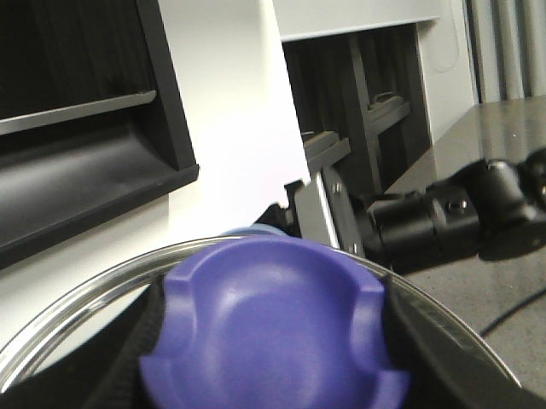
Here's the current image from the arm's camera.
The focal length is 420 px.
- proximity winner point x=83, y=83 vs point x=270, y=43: point x=83, y=83
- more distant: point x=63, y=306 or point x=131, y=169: point x=131, y=169
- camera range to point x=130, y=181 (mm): 526
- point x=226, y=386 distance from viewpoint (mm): 86
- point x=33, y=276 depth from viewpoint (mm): 483
